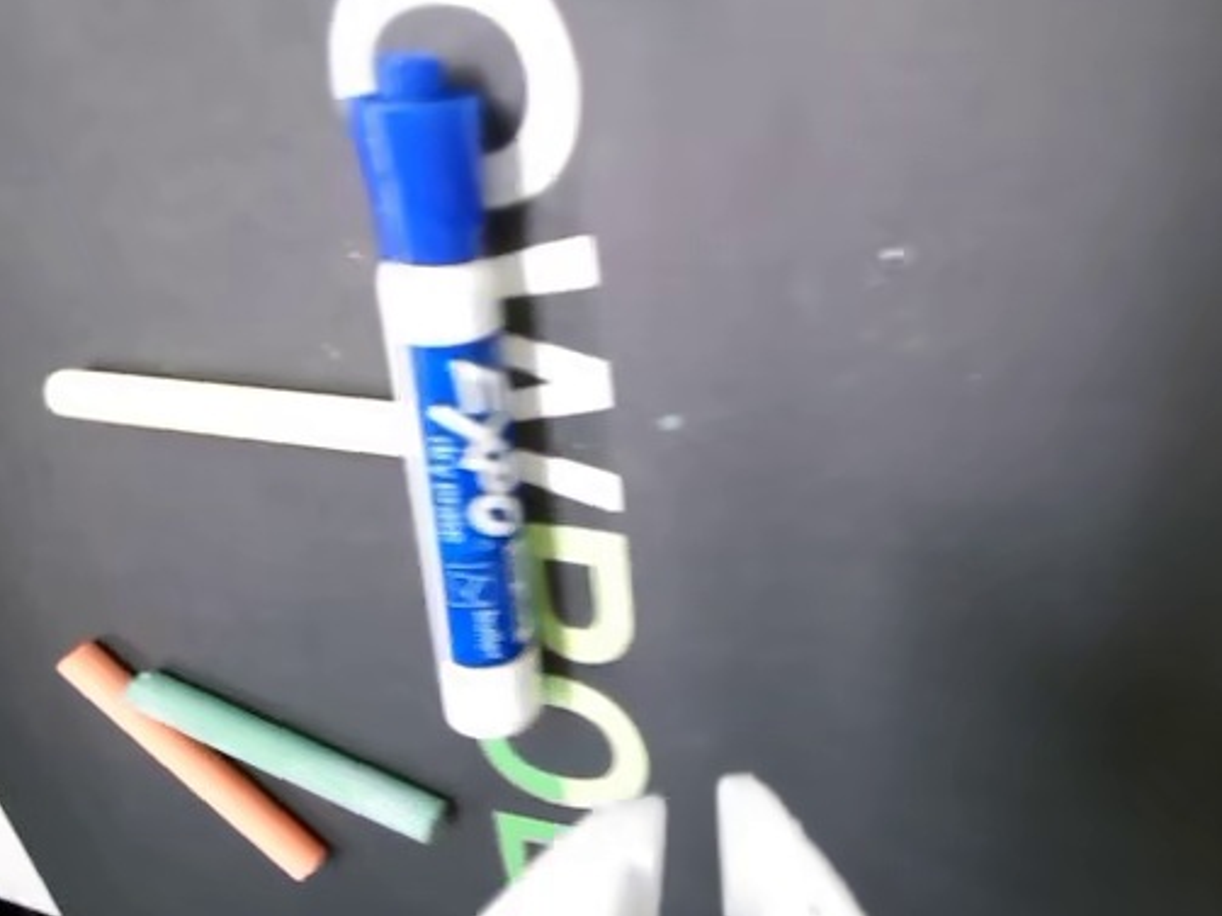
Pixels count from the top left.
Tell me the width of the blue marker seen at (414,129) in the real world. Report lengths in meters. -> approx. 0.017 m
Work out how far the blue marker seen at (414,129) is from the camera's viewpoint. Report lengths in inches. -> approx. 4.5 in
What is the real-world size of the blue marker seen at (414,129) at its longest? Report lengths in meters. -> approx. 0.119 m
